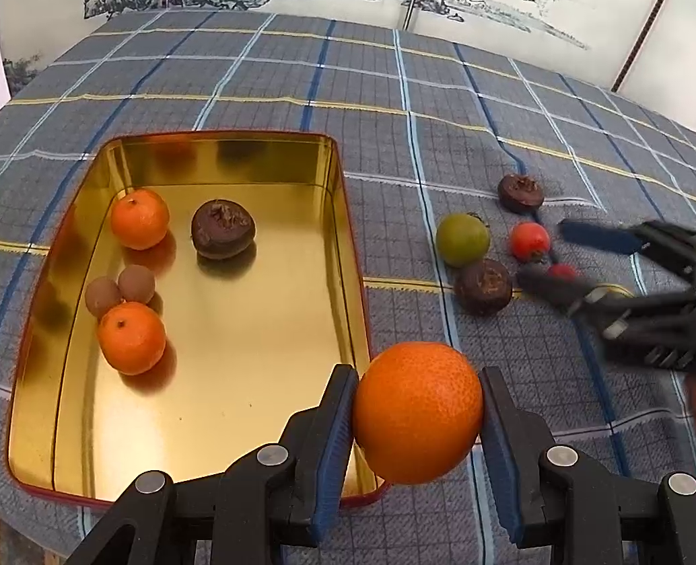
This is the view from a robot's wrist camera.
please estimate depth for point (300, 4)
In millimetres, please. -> Its depth is about 665 millimetres.
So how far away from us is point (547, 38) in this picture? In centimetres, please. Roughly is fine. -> 67 centimetres.
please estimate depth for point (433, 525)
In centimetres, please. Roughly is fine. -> Its depth is about 18 centimetres.
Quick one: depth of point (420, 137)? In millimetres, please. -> Looks like 386 millimetres.
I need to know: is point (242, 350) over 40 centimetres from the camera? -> nope
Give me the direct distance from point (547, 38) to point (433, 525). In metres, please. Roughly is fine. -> Approximately 0.88 metres.
